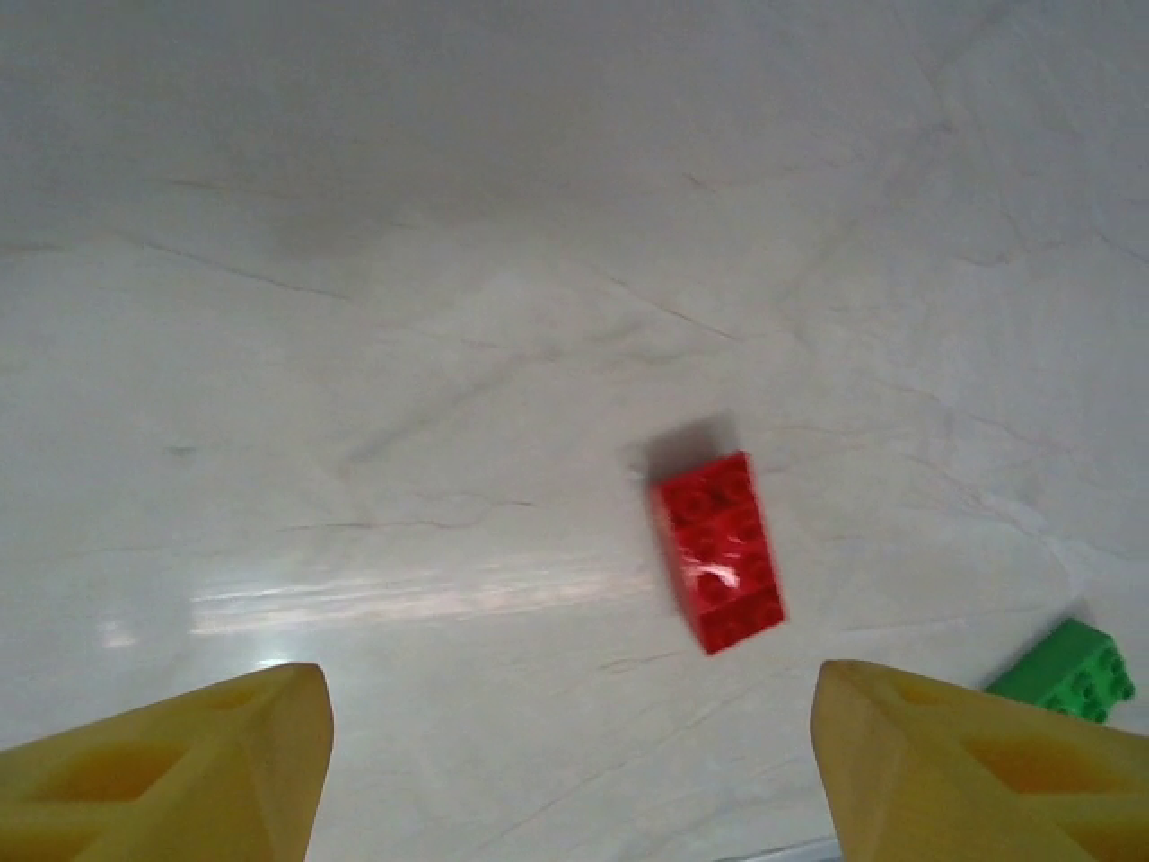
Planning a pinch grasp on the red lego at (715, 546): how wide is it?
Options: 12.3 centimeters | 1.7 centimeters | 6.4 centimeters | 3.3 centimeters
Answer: 3.3 centimeters
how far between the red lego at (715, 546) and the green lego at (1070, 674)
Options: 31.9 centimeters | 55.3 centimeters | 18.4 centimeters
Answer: 18.4 centimeters
